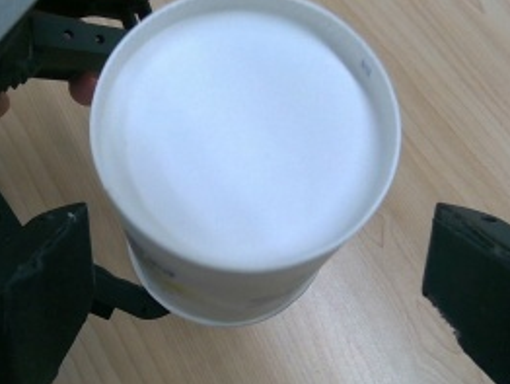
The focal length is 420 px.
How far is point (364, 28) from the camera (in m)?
0.30
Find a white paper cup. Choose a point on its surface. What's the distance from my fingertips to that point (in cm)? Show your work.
Where the fingertips would meet: at (254, 225), depth ≈ 11.2 cm
White paper cup: at (246, 114), depth ≈ 8.7 cm
Ahead = object depth - fingertip depth = 8.7 - 11.2 = -2.5 cm
Right of the fingertips ≈ -0.4 cm
Down from the fingertips ≈ -2.4 cm
Distance = √(ahead² + right² + down²) = √((-2.5)² + (-0.4)² + (-2.4)²) = 3.5 cm
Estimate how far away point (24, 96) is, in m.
0.28
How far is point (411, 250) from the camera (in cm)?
25.9
